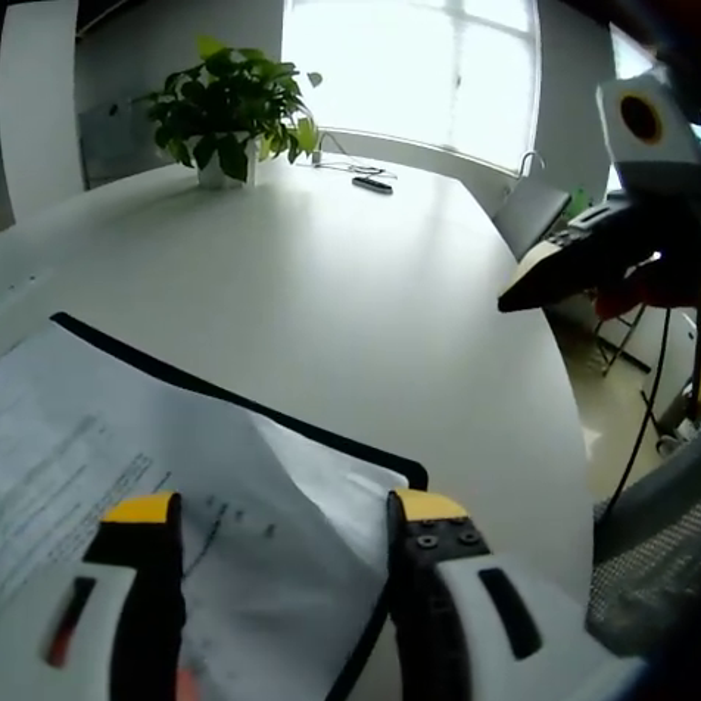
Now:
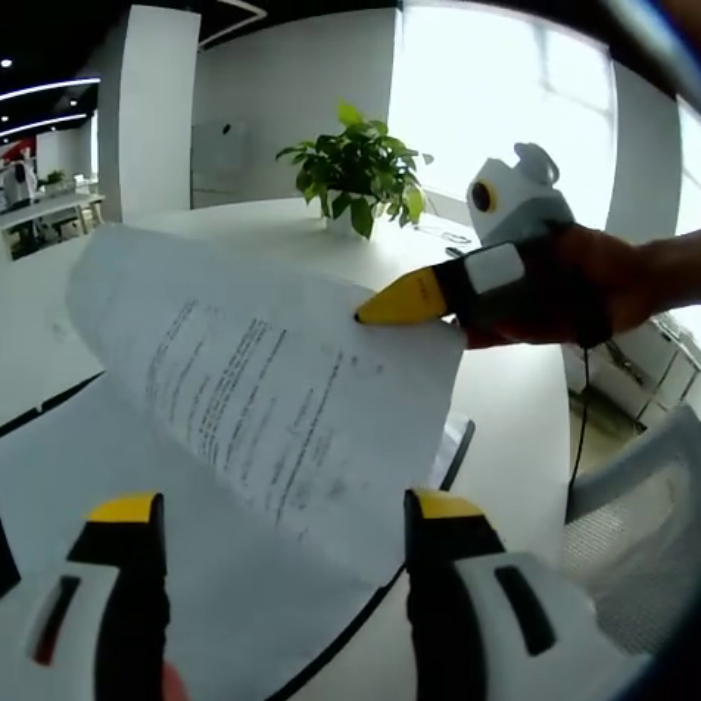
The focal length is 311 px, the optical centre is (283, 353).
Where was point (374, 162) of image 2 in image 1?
[240, 89]
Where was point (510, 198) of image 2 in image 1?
moved
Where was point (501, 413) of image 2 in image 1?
[471, 425]
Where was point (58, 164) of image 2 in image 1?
out of view
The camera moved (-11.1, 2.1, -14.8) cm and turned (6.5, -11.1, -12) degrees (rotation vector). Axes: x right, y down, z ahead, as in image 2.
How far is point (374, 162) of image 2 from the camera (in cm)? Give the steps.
Same point in image 1: (240, 89)
Lens distortion: too large to triangulate
Depth ≈ 62.2 cm
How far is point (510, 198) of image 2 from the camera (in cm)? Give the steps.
Same point in image 1: it moved, so can't triangulate
Depth ≈ 14.2 cm
